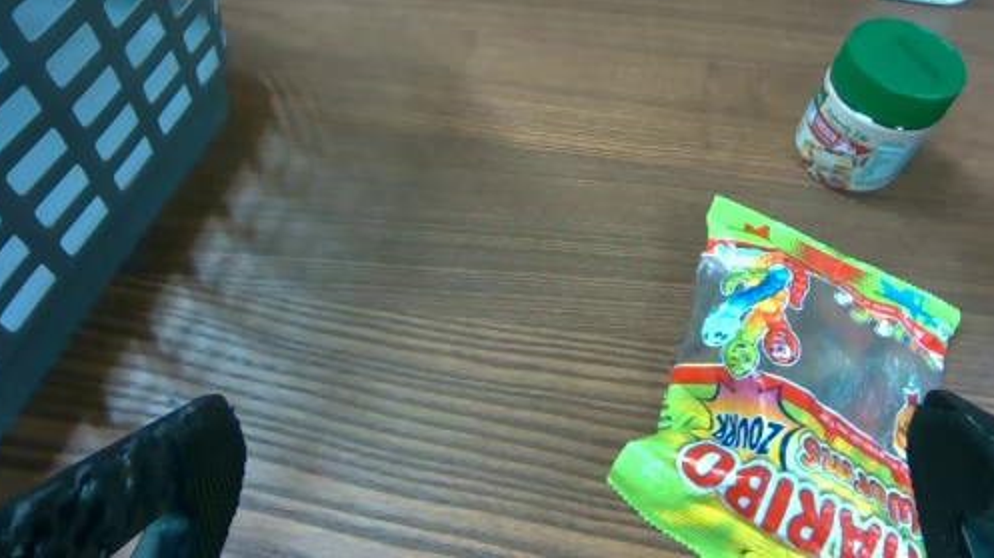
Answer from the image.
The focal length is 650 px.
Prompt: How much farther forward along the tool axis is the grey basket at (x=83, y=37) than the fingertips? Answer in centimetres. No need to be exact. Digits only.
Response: 18

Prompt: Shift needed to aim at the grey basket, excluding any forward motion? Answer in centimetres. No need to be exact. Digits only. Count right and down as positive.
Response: (-20, -2)

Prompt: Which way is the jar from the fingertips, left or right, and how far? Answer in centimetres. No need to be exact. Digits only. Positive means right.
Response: 17

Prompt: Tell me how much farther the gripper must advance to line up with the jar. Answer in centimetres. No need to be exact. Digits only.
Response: 26

